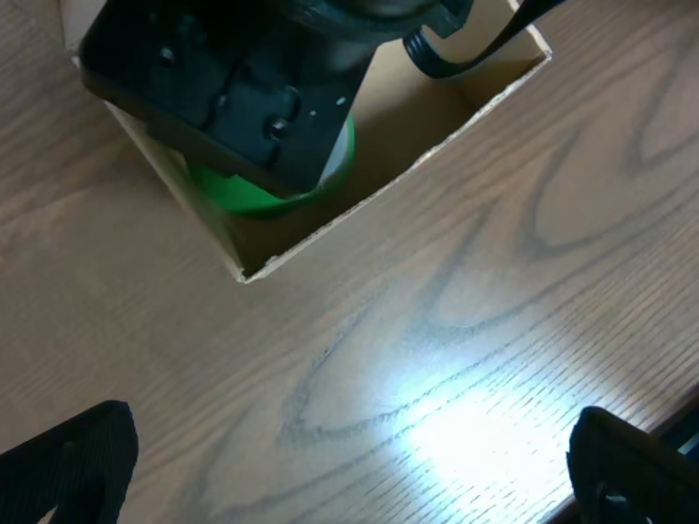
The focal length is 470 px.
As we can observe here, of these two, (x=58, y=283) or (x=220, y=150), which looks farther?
(x=58, y=283)

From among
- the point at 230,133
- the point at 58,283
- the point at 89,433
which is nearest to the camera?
the point at 89,433

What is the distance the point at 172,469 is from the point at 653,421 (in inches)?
13.41

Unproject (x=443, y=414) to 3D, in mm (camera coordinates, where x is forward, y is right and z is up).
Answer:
(329, 65, -106)

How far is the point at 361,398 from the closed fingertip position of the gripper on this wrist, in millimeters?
240

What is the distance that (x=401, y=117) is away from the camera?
329 mm

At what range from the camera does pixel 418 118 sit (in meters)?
0.330

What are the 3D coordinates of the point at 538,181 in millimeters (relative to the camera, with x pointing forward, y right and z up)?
(334, 133, 57)

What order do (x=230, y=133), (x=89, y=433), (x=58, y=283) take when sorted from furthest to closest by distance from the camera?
1. (x=58, y=283)
2. (x=230, y=133)
3. (x=89, y=433)

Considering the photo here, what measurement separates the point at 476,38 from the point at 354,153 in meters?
0.104

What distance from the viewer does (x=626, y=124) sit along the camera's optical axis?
1.106ft

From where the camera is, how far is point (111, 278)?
0.320 meters

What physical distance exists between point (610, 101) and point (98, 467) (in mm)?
375

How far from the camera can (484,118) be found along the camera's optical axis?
332 millimetres

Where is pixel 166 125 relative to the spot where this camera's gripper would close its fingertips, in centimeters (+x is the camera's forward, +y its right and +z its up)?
(3.0, -4.8, 7.0)

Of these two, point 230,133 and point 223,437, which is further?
point 223,437

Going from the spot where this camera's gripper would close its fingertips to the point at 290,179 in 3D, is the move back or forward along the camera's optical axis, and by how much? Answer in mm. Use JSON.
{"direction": "forward", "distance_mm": 42}

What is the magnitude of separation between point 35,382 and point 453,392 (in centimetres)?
28.6

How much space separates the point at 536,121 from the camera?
0.334m

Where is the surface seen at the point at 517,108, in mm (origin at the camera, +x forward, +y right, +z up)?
(333, 119, 109)

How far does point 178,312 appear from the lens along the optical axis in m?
0.322

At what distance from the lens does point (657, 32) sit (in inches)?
13.33

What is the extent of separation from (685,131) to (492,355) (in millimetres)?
214

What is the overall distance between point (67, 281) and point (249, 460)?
0.571ft

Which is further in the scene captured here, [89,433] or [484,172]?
[484,172]

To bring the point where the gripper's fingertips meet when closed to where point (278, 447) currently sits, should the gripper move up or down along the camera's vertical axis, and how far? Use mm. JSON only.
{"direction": "down", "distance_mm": 94}

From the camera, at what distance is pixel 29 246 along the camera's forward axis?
31.8cm
